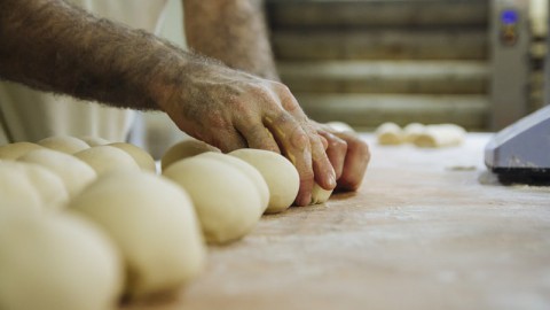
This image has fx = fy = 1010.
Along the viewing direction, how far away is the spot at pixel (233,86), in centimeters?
The spot at pixel (233,86) sits 97.4 cm from the camera.
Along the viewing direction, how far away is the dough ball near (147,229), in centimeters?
The dough ball near (147,229) sits 66.5 cm from the camera.
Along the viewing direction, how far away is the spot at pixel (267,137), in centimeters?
The spot at pixel (267,137) sits 95.7 cm from the camera.
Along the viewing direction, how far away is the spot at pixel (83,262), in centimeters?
The spot at pixel (83,262) sits 60.8 cm from the camera.
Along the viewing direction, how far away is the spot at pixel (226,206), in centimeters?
The spot at pixel (226,206) sits 77.3 cm from the camera.
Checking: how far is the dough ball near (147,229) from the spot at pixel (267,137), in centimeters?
The segment joining the dough ball near (147,229) and the spot at pixel (267,137) has a length of 30.9 cm.
